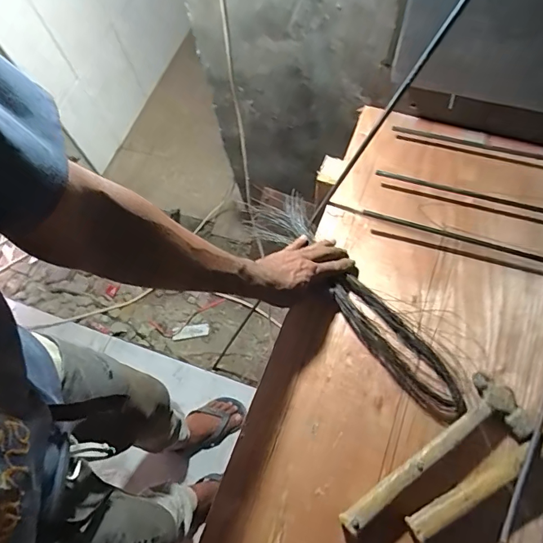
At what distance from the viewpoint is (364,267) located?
27.46 inches

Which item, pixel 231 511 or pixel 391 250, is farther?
pixel 391 250

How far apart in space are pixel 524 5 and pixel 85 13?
60.64 inches

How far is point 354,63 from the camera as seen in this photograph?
0.741 m

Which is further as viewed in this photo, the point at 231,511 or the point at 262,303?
the point at 262,303

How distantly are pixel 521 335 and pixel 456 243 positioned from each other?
0.542 ft

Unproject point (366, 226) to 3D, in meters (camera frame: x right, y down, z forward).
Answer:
(0.157, -0.075, 0.722)

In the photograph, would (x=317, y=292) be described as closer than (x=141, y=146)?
Yes

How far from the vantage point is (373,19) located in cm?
66.6

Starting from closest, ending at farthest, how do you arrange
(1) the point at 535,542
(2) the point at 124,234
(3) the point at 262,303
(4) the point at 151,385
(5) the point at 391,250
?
(2) the point at 124,234
(1) the point at 535,542
(5) the point at 391,250
(4) the point at 151,385
(3) the point at 262,303

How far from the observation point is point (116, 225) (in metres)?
0.404

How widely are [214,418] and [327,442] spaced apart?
0.748 m

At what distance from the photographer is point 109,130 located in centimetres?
176.7

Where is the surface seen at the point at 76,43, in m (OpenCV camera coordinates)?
(-0.735, -0.861, 1.640)

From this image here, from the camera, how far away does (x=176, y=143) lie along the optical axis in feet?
5.581

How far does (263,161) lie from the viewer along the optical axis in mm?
1148

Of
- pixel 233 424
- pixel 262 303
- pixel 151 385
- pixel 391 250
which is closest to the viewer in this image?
pixel 391 250

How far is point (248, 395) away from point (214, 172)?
0.852 meters

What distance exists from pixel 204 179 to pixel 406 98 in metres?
1.056

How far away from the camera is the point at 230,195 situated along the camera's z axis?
1.648 metres

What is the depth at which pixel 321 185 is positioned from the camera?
2.511 feet

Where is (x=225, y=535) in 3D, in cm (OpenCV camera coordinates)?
(-6.0, 34.4, 56.6)

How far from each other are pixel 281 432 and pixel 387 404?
0.154 metres
